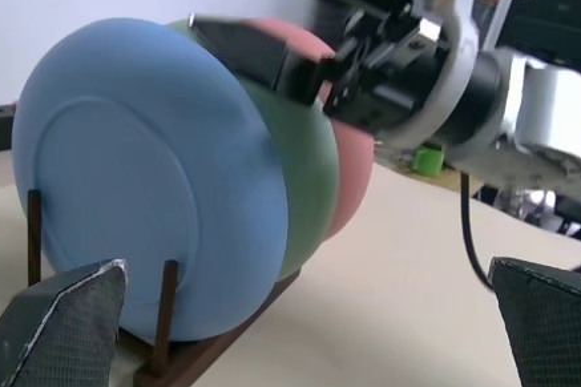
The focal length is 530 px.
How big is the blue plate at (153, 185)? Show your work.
True size: about 16.9 cm
Endpoints: (82, 27), (220, 333)
Size in the image = sqrt((220 - 82)^2 + (333 - 27)^2) = 336 px
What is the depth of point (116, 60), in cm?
23.8
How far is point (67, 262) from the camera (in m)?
0.300
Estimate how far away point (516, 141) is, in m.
0.241
